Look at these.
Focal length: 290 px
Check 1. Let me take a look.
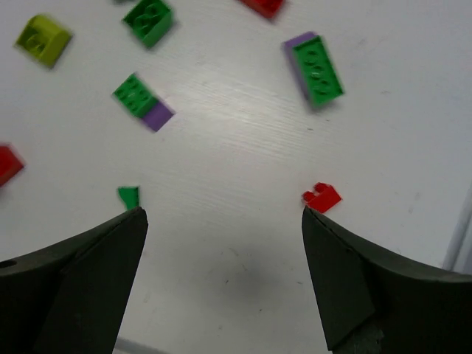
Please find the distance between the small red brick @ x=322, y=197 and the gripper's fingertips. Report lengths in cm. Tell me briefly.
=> 17.2 cm.
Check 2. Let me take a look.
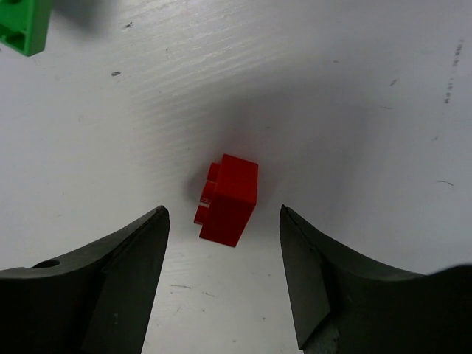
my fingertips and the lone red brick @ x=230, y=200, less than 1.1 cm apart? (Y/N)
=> N
